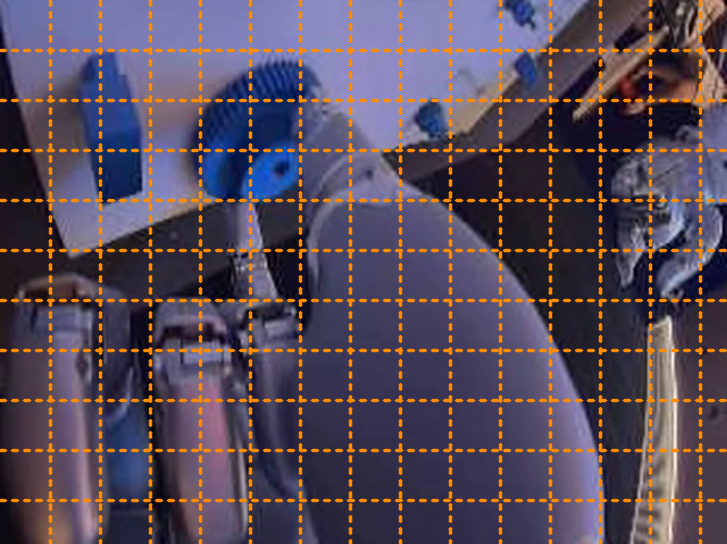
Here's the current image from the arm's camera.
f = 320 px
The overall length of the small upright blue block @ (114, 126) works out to 3 cm.
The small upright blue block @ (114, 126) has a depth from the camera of 6 cm.
